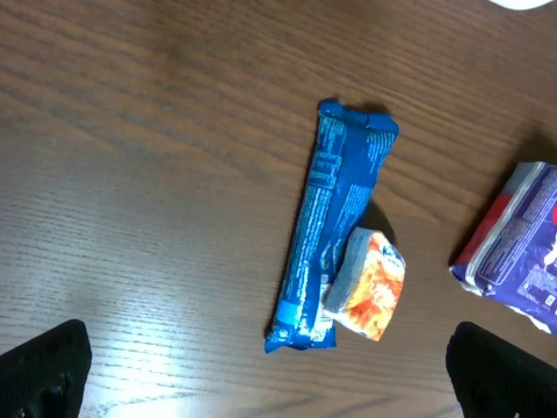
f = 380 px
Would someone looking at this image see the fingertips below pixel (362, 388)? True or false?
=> False
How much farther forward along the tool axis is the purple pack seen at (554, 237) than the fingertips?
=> 19.4 cm
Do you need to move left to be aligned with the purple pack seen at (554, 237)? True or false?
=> False
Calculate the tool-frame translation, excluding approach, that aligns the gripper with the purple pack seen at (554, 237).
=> Right: 23.5 cm, down: 8.2 cm
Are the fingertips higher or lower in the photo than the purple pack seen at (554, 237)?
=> Lower
